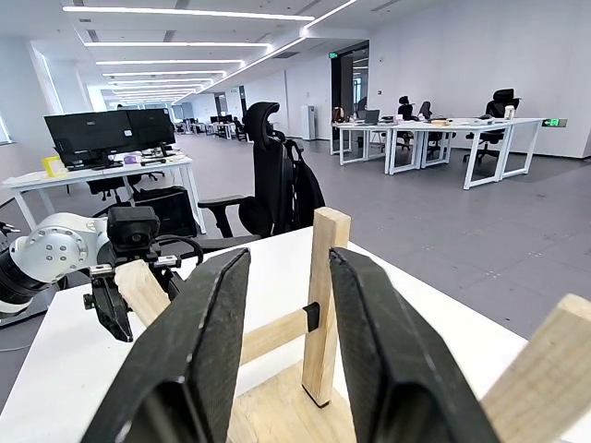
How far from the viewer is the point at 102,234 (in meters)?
0.325

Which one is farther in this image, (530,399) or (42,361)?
(42,361)

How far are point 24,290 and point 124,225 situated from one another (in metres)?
0.163

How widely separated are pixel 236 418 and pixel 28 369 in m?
0.379

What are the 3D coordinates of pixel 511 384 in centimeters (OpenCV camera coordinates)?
(11.4, 7.6, 14.6)

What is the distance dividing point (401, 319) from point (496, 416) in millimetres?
147

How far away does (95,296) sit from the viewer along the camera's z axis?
247 millimetres

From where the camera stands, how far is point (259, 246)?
77.6cm

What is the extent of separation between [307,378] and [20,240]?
35.6 cm

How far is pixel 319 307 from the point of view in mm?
277

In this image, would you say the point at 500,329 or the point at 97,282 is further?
the point at 500,329

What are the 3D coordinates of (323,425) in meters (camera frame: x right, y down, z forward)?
(0.033, 0.196, 0.297)

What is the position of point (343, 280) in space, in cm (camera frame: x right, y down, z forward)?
(1.5, 1.2, 8.1)

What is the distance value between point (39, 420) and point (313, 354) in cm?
37.8

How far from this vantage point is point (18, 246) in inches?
11.90

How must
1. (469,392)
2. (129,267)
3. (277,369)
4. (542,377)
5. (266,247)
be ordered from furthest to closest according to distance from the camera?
(266,247) > (277,369) > (129,267) > (542,377) > (469,392)

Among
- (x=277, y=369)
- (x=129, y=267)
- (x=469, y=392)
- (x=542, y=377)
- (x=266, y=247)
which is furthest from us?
(x=266, y=247)

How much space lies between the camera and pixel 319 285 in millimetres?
267

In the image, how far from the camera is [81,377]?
42.2 cm

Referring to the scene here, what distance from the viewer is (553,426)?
133 mm

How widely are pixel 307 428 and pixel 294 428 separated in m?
0.015

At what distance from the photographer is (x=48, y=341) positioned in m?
0.503

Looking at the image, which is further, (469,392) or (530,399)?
(530,399)
